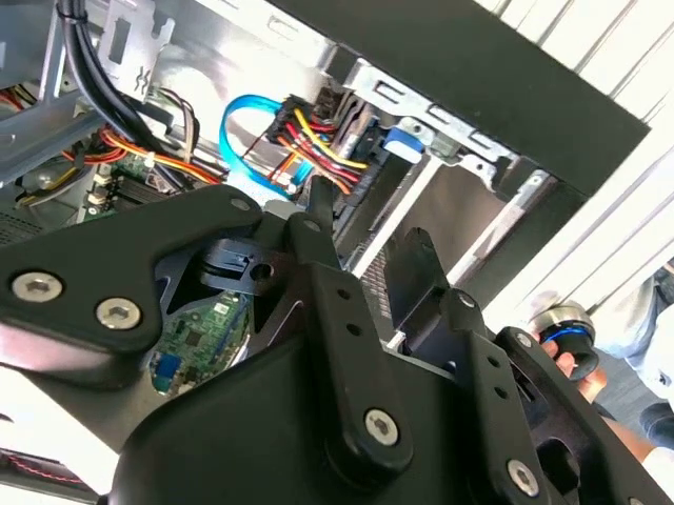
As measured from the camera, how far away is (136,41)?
0.254 m

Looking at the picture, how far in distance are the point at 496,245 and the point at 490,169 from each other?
0.121 feet

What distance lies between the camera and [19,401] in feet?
0.212

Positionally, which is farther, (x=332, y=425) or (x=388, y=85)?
(x=388, y=85)

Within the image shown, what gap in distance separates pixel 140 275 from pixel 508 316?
1.462 feet

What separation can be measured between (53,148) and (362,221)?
0.192 meters

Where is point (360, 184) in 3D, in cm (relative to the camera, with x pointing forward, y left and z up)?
(19.5, -1.1, 3.1)

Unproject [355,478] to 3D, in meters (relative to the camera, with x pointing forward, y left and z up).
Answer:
(0.061, -0.003, -0.034)

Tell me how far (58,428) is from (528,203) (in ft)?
0.627

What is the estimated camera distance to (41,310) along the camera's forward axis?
0.062 m

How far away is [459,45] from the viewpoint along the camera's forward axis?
15.3cm

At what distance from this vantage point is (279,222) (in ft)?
0.402

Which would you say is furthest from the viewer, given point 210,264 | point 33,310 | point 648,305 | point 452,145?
point 648,305

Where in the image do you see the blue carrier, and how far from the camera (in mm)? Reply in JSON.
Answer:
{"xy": [400, 142], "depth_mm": 185}

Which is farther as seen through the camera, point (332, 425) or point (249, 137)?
point (249, 137)

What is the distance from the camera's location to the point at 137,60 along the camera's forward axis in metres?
0.260

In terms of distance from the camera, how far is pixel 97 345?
0.062m

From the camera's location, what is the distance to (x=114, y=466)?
2.38 inches
